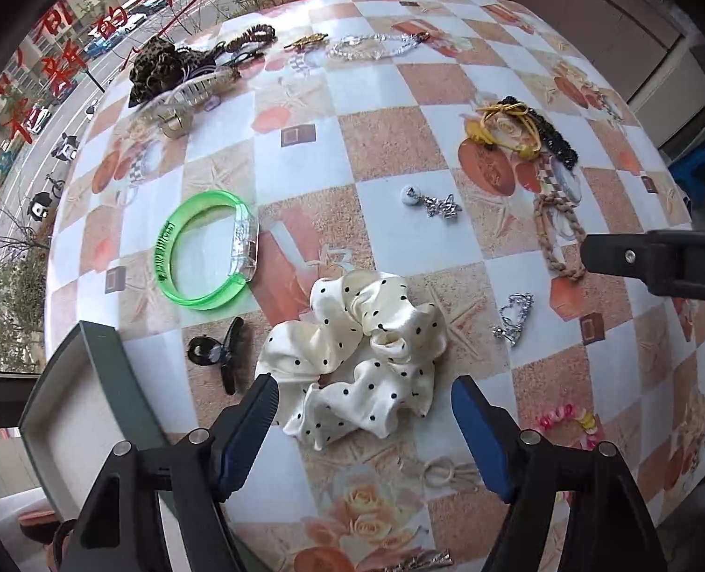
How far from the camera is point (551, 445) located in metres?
0.059

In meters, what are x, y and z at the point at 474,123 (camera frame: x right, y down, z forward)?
(0.089, -0.122, 0.176)

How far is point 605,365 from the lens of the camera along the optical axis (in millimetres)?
137

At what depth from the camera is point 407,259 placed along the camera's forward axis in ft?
0.529

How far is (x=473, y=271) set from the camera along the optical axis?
0.157m

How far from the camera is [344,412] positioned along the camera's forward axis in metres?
0.118

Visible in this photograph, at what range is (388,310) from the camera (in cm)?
12.4

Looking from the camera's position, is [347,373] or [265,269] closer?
[347,373]

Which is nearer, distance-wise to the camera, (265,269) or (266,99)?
(265,269)

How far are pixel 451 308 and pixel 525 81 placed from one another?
10.12 inches

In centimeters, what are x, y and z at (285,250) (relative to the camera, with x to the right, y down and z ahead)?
(-4.0, -2.1, 16.6)

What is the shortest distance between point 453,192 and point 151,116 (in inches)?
11.83

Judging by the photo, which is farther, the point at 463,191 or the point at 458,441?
the point at 463,191

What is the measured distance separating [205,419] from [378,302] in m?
0.127

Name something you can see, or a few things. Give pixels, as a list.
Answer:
- green bangle (205, 250)
- grey open box (103, 381)

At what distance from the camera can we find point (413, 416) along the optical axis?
0.141m

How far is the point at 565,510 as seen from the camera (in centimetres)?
11.4

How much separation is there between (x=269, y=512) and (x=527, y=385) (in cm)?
17.6
